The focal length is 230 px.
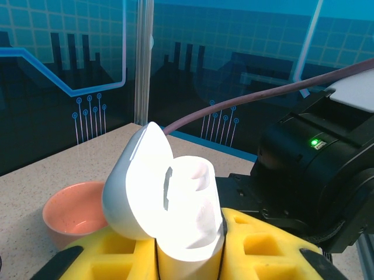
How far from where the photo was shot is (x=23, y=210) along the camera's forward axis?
413 mm

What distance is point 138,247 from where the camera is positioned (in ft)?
0.21

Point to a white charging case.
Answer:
(187, 210)

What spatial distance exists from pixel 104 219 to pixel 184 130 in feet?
1.61

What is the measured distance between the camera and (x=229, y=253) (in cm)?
6.1

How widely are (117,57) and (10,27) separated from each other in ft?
0.99

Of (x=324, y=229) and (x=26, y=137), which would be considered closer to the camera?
(x=324, y=229)

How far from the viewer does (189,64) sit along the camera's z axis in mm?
749

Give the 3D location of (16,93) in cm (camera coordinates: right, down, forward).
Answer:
(-36.6, -9.9, 48.4)

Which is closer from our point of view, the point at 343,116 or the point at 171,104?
the point at 343,116

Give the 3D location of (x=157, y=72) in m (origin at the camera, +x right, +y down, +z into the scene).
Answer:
(-0.103, -0.241, 0.809)

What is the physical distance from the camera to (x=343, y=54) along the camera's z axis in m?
0.56

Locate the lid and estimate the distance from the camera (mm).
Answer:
(137, 187), 65 mm

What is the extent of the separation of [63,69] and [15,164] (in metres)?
0.25

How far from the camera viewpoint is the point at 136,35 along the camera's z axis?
0.76 metres

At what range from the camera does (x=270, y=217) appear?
13.7cm

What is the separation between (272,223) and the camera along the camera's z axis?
0.450ft

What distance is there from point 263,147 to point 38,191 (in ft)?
1.56

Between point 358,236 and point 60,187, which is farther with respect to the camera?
point 60,187
